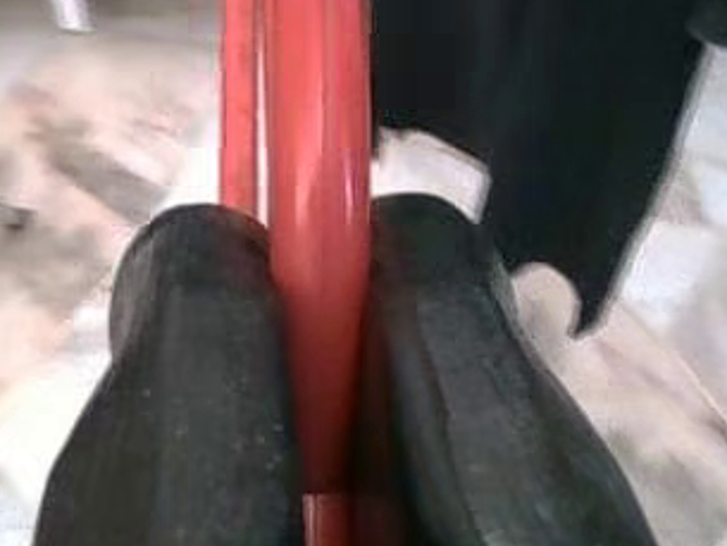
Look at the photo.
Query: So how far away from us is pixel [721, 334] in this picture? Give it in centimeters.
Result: ~101.4 centimeters
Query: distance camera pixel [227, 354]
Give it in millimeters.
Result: ~68 millimeters
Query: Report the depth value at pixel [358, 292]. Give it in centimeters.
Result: ~8.1 centimeters
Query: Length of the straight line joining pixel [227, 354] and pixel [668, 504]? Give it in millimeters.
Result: ~908 millimeters
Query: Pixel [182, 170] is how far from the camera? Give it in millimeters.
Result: ~1163 millimeters
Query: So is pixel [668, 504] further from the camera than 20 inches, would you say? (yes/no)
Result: Yes
